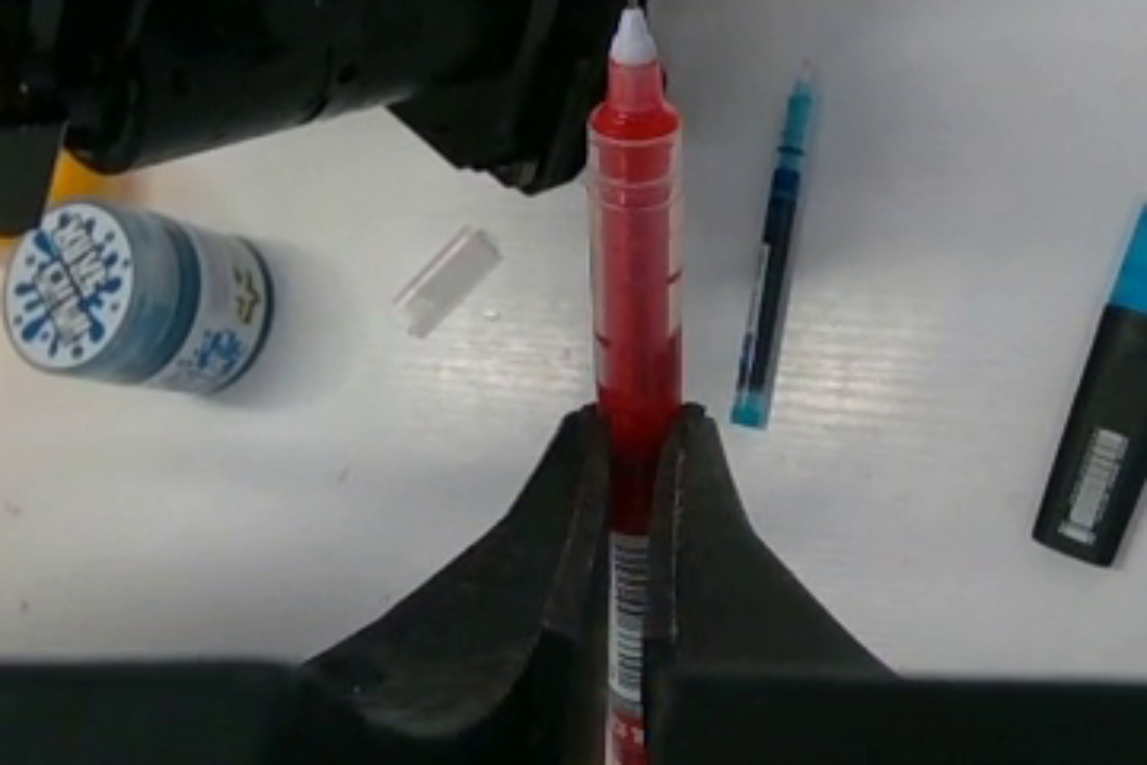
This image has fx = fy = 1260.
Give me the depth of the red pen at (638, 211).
12.7 centimetres from the camera.

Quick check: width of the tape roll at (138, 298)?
I'd put it at 6.0 centimetres.

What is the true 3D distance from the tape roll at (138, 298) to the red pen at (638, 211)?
approx 34.7 centimetres

